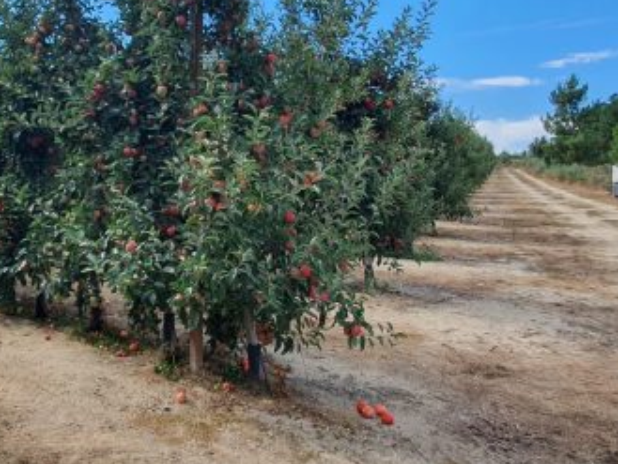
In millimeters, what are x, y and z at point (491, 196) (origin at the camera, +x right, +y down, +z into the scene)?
(9881, -2039, 43439)

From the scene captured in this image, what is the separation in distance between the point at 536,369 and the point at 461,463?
2.81 m

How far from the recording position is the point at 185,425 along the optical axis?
16.0ft

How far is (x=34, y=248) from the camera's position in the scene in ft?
22.1

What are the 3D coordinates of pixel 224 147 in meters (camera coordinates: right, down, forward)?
(-0.59, -0.58, 5.07)

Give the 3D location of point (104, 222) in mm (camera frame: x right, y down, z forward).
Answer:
(-1740, -79, 6166)

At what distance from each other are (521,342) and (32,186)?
5439mm

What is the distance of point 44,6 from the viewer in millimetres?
6905

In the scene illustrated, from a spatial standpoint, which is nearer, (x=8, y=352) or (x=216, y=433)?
(x=216, y=433)

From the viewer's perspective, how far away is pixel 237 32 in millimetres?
6052

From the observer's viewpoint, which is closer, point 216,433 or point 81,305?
point 216,433

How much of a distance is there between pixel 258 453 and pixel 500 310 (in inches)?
251

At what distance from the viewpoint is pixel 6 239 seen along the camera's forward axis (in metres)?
7.32

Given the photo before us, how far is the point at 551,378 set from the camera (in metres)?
7.21

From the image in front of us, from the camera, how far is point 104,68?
586cm

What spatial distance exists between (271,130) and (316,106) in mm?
1783

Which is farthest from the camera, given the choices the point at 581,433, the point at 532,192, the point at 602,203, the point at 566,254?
the point at 532,192

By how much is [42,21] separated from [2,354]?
3107 mm

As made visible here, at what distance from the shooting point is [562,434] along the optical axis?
18.7ft

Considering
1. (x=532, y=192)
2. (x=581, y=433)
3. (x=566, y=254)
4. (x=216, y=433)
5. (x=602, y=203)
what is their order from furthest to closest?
(x=532, y=192) > (x=602, y=203) > (x=566, y=254) > (x=581, y=433) > (x=216, y=433)

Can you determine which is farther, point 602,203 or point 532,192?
point 532,192

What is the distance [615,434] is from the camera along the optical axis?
5.83 meters

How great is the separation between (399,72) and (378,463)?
6020mm
